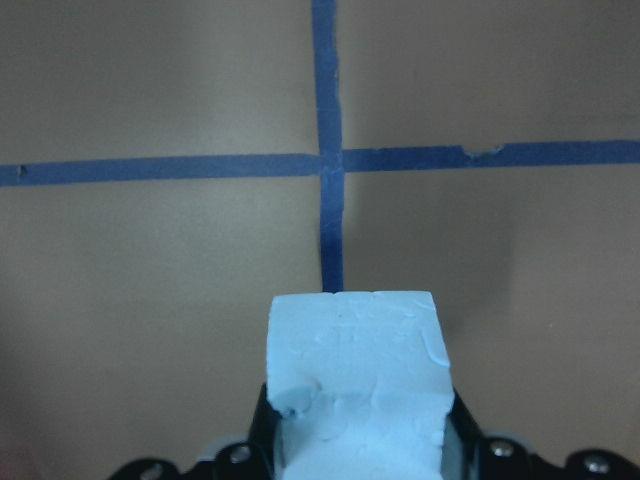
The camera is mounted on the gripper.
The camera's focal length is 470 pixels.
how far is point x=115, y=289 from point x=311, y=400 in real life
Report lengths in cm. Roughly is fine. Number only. 14
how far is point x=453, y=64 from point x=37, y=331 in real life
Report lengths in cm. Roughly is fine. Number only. 24
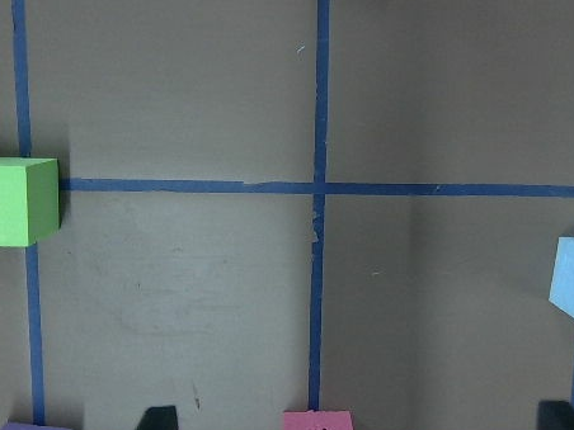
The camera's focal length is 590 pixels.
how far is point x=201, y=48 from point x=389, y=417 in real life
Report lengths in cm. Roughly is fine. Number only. 36
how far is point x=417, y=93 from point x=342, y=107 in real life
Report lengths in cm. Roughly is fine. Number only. 6
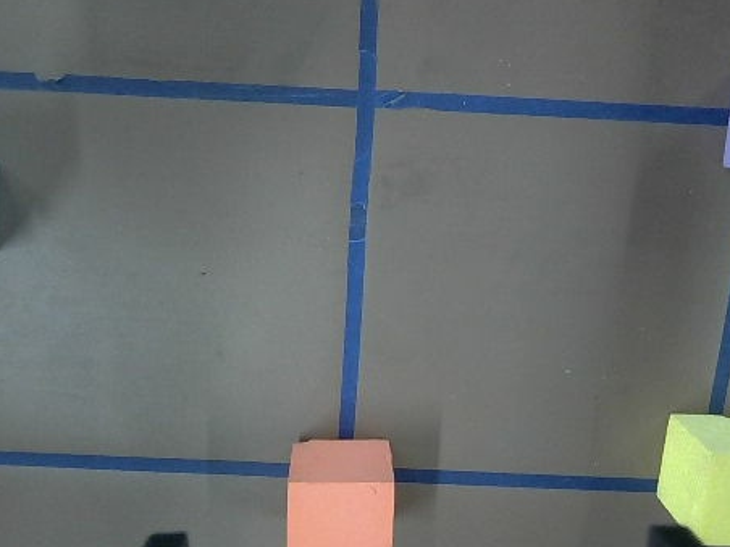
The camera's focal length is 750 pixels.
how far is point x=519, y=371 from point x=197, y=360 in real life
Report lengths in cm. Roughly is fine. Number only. 20
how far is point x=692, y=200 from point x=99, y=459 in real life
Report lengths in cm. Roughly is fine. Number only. 40
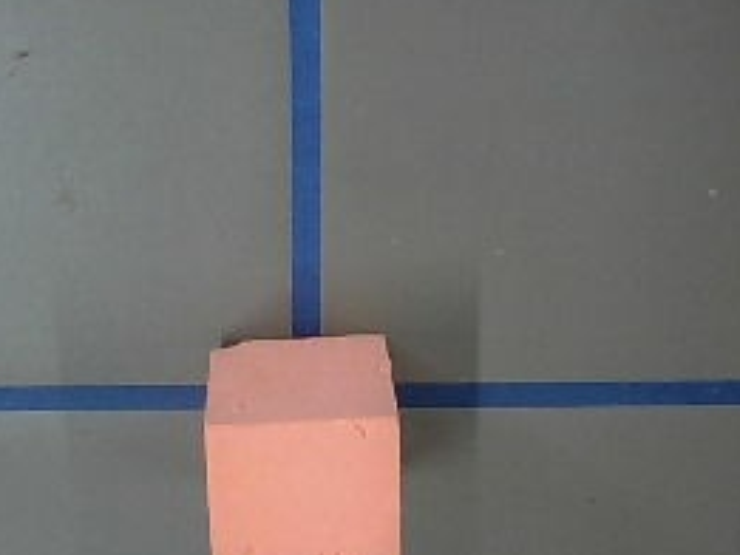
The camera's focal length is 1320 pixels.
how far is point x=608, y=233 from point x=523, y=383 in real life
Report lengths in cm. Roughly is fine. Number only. 6
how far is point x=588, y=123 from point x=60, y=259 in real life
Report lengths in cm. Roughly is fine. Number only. 19
